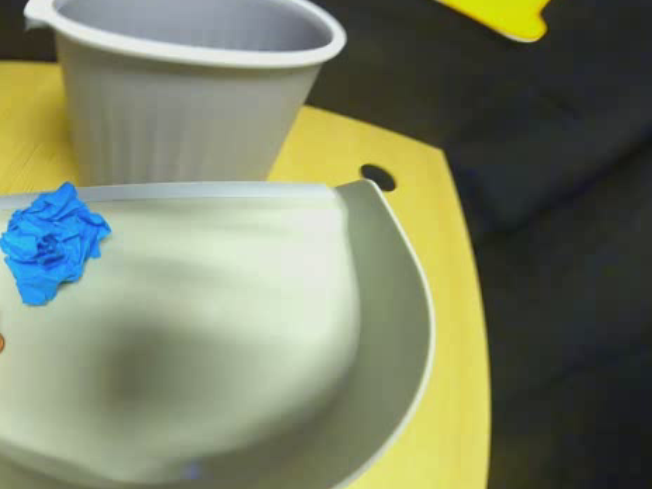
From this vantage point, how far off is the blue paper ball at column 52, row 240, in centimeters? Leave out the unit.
14.7
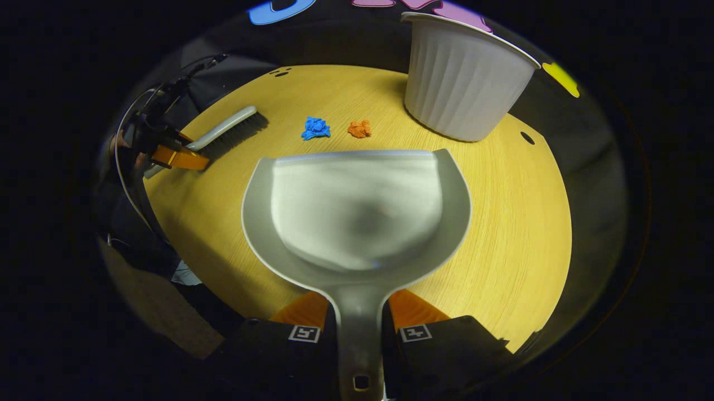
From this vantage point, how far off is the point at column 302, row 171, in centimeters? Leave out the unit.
17.8
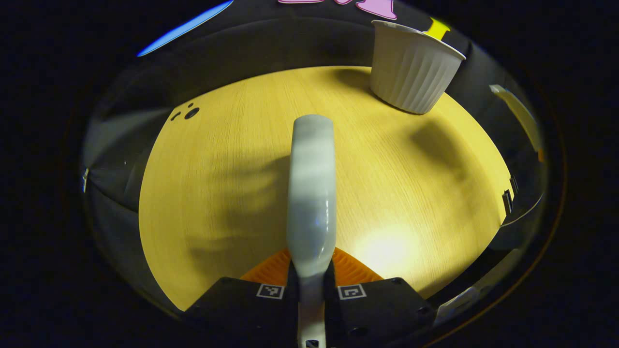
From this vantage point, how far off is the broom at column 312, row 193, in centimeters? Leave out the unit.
10.0
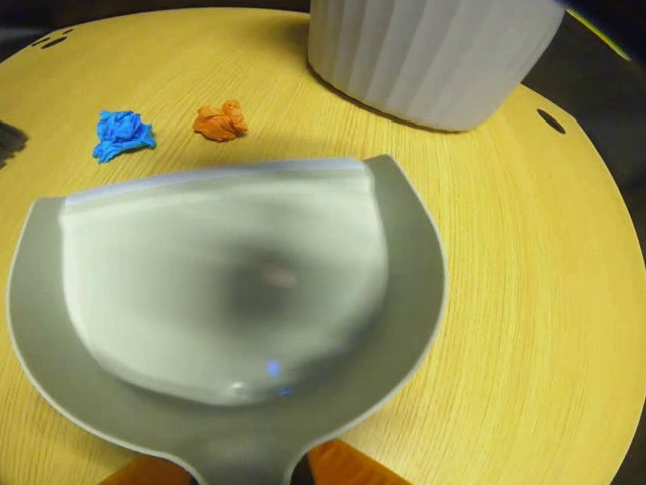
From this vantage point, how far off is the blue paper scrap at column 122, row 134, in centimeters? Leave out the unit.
17.4
